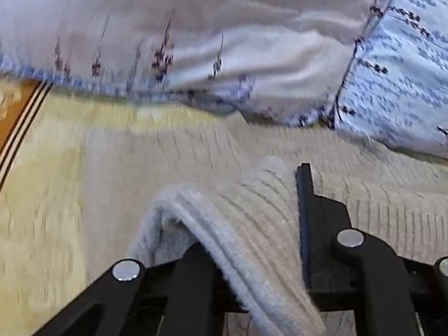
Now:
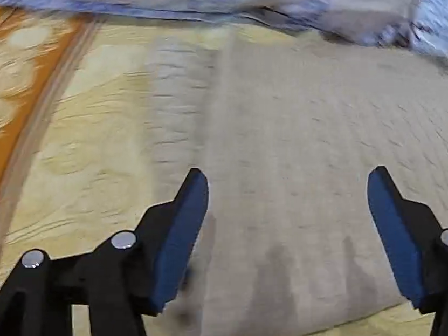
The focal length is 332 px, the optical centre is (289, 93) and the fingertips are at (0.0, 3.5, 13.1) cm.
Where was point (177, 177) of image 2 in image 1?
[104, 252]
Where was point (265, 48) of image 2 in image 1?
[188, 132]
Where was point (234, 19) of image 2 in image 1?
[164, 100]
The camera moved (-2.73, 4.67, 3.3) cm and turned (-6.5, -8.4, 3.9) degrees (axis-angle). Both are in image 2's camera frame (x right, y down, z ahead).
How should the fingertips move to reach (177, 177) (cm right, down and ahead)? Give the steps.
Same point in image 1: (104, 252)
Lens distortion: too large to triangulate
Estimated depth ≈ 17.4 cm
Right of the camera ≈ -6.3 cm
Down from the camera ≈ 4.7 cm
Offset = (right, down, depth) − fingertips = (-6.3, 4.7, 17.4) − (0.0, 3.5, 13.1) = (-6.3, 1.2, 4.3) cm
If I closed now, would that point be between the fingertips? no
